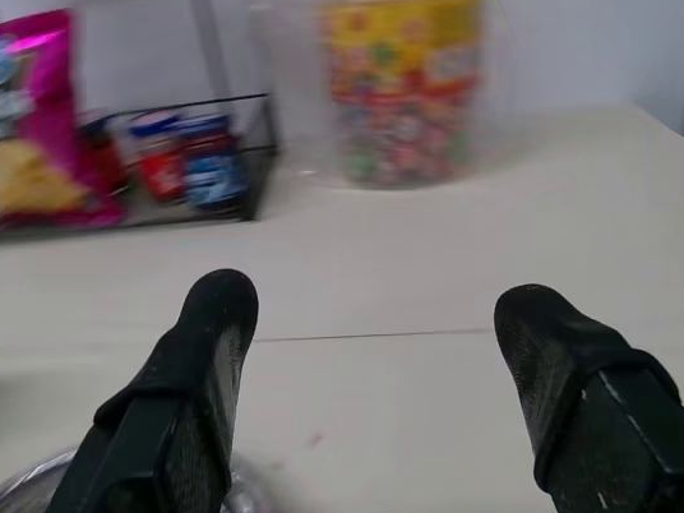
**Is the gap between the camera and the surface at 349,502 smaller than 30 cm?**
yes

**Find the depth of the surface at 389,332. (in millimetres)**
about 296 mm

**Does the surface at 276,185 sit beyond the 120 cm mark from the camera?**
no

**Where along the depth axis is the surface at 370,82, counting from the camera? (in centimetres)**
about 42.1 cm

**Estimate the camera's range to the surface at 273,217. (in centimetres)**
about 45.7 cm

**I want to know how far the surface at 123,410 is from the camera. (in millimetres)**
about 64 mm

